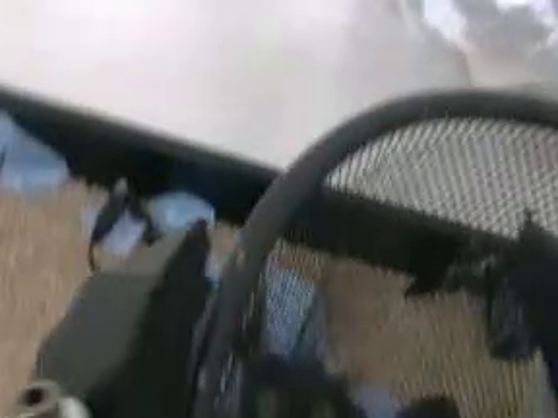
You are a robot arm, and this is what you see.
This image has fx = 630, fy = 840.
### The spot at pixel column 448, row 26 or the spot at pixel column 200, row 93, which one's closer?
spot at pixel column 448, row 26

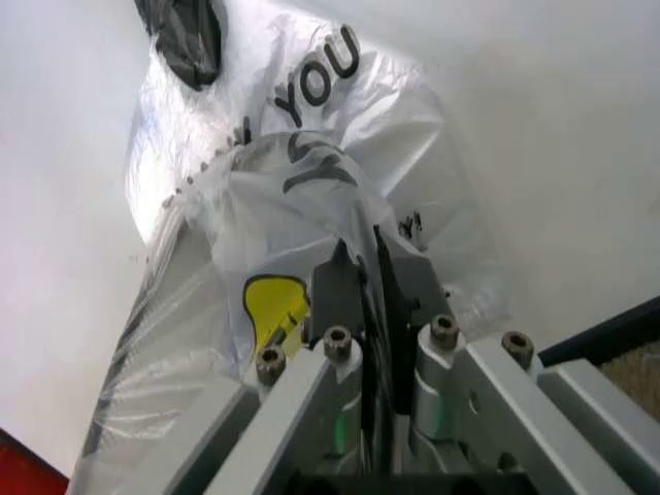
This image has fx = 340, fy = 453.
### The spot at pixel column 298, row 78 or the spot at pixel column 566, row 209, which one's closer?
spot at pixel column 298, row 78

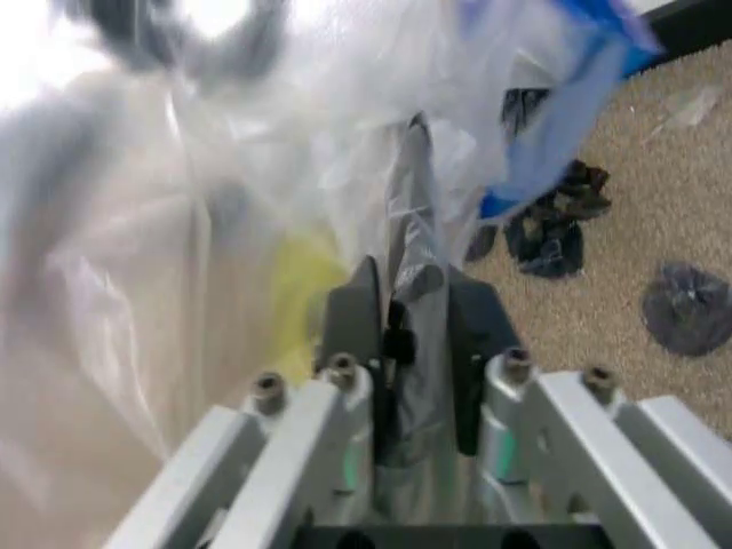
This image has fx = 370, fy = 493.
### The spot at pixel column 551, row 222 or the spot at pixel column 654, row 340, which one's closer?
spot at pixel column 654, row 340

